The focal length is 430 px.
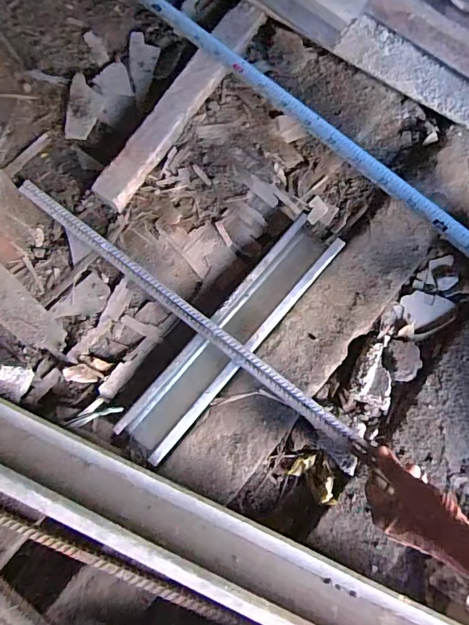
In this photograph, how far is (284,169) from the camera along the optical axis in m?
0.649

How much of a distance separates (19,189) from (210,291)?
318mm

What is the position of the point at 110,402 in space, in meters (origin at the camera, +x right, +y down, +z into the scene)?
(-0.168, 0.122, 0.582)

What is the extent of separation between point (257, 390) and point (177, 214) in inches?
11.07

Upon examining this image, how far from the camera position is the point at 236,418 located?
1.913 feet

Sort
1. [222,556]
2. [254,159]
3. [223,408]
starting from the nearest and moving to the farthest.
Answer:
[222,556], [223,408], [254,159]

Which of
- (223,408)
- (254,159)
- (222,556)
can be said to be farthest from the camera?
(254,159)

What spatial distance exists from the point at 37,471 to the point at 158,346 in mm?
219

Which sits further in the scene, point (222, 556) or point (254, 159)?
point (254, 159)

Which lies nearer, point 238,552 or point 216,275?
point 238,552

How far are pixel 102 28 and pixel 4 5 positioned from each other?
6.17 inches

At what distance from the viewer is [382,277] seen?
0.631m

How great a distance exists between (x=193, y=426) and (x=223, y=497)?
10.2 cm

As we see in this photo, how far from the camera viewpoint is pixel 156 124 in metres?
0.629

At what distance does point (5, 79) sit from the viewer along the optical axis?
0.652 m

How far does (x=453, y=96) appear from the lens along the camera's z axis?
0.658 meters

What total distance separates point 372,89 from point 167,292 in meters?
0.459

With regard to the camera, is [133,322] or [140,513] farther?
[133,322]

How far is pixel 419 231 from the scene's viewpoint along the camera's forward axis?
0.640 meters

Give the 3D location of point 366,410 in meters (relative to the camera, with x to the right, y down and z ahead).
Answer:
(0.190, 0.140, 0.618)

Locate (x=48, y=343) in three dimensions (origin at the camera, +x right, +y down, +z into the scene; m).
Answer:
(-0.259, 0.043, 0.599)

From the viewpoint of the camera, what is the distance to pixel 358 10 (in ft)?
2.126

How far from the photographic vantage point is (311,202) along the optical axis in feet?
2.144
